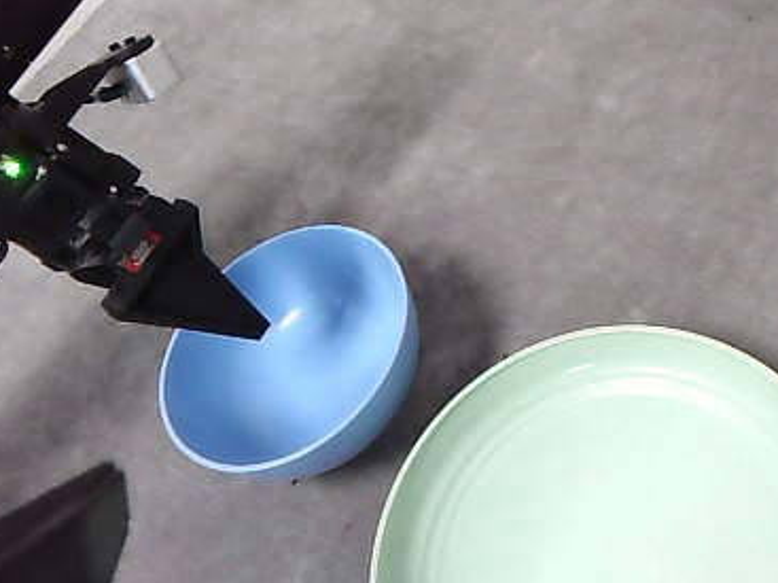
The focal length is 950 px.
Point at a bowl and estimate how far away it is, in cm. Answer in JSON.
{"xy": [302, 361], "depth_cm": 50.1}
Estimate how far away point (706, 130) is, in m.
0.505
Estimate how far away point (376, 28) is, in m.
0.669
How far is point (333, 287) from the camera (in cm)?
50.6
